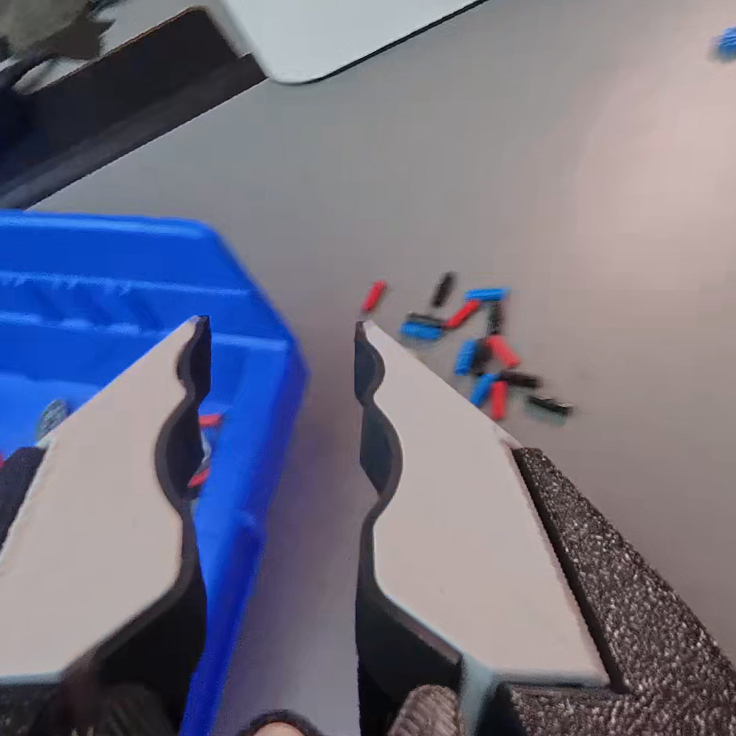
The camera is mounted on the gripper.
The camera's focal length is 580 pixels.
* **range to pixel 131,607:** 6.4 cm
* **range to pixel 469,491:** 8.9 cm
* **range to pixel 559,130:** 29.8 cm
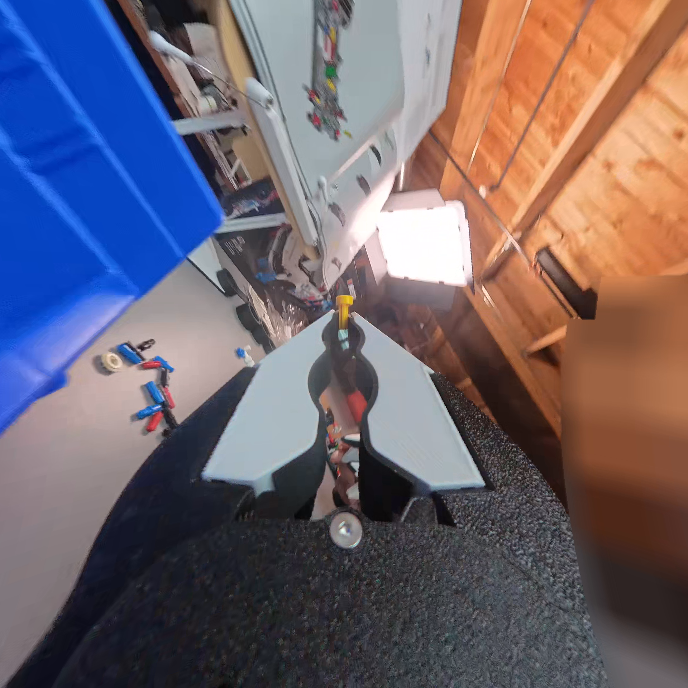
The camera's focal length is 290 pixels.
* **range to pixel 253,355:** 45.6 cm
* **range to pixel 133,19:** 104.7 cm
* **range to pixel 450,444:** 7.2 cm
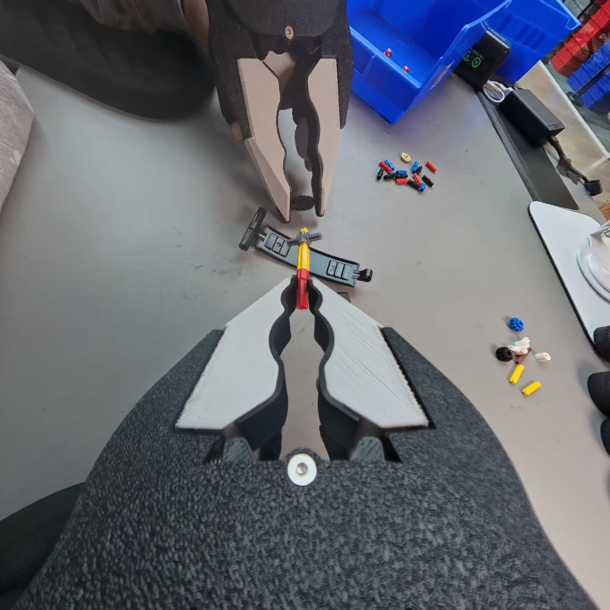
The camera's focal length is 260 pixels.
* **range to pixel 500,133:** 42.7 cm
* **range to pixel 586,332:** 29.0 cm
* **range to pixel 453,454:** 5.8 cm
